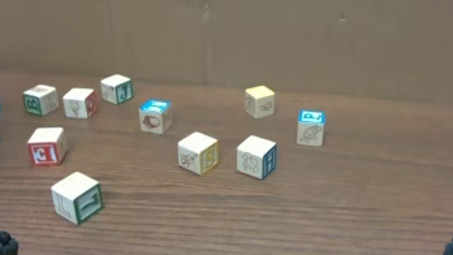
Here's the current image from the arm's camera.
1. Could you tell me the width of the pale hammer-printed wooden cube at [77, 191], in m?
0.044
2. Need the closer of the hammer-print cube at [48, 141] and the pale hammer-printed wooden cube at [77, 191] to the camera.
pale hammer-printed wooden cube
